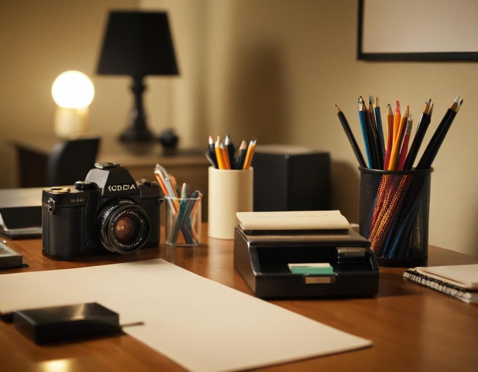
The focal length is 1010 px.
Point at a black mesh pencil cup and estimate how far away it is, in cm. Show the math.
Location: (396, 215)
Endpoints: (389, 171), (403, 267)
Size in the image = sqrt((403 - 389)^2 + (267 - 171)^2) = 97 px
Real size: about 10.6 cm
Distance from the camera = focal length * real size / size in the image = 1010 * 10.6 / 97 = 110.4 cm
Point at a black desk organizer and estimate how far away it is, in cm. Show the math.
Location: (305, 249)
Endpoints: (233, 256), (377, 269)
Size in the image = sqrt((377 - 233)^2 + (269 - 256)^2) = 145 px
Real size: about 14.6 cm
Distance from the camera = focal length * real size / size in the image = 1010 * 14.6 / 145 = 101.7 cm
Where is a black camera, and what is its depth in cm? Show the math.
Location: (101, 215)
Endpoints: (42, 228), (162, 199)
Size in the image = sqrt((162 - 42)^2 + (228 - 199)^2) = 123 px
Real size: about 13.9 cm
Distance from the camera = focal length * real size / size in the image = 1010 * 13.9 / 123 = 114.1 cm
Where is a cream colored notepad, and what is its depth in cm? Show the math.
Location: (293, 221)
Endpoints: (238, 219), (348, 221)
Size in the image = sqrt((348 - 238)^2 + (221 - 219)^2) = 110 px
Real size: about 11.7 cm
Distance from the camera = focal length * real size / size in the image = 1010 * 11.7 / 110 = 107.4 cm
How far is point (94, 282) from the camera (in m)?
1.032
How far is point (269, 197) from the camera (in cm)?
154.4
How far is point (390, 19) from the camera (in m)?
1.434
